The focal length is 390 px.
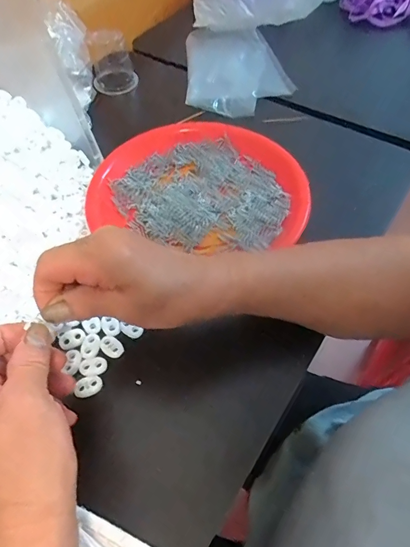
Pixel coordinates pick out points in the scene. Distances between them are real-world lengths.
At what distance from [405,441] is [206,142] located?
37.2cm

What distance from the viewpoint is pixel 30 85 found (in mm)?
438

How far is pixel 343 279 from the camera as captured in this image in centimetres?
30.0

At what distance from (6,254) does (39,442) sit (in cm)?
22.8

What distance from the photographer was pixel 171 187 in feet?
1.42

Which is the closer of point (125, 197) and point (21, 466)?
point (21, 466)

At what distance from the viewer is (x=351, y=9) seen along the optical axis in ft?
2.19

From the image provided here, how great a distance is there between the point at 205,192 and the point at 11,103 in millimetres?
236

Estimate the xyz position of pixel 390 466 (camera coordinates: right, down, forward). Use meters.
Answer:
(0.114, 0.118, 0.238)

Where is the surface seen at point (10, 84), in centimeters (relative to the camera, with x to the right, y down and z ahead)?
(-21.9, -21.3, 43.6)

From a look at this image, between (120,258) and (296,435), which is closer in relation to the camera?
(120,258)

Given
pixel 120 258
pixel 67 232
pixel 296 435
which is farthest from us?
pixel 296 435

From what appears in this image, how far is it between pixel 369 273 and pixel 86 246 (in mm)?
212

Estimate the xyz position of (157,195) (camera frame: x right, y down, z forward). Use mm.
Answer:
(-52, -86, 427)

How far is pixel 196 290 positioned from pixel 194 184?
21.5cm

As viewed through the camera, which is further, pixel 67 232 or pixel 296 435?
pixel 296 435

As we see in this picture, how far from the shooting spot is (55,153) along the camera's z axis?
43.0cm

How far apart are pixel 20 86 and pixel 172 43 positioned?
0.953ft

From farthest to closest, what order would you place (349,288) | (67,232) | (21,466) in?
(67,232)
(349,288)
(21,466)

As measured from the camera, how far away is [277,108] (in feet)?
1.76

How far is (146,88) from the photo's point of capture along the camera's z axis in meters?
0.60

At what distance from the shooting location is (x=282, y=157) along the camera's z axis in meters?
0.43

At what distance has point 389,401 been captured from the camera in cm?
30.4
